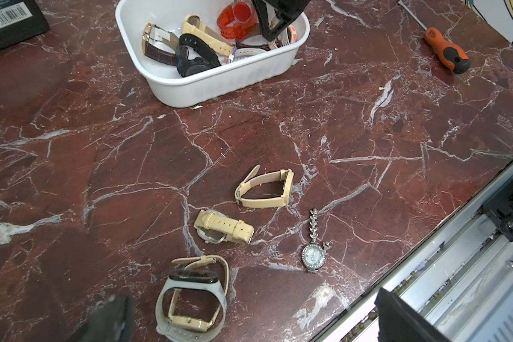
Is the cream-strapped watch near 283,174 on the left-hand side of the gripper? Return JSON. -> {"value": false}
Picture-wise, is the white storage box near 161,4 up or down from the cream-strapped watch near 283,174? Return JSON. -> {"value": "up"}
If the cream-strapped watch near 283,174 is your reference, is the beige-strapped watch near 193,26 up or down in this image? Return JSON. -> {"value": "up"}
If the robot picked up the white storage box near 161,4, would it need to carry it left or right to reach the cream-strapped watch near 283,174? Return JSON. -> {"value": "right"}
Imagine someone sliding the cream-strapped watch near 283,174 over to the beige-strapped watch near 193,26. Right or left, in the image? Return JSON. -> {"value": "left"}
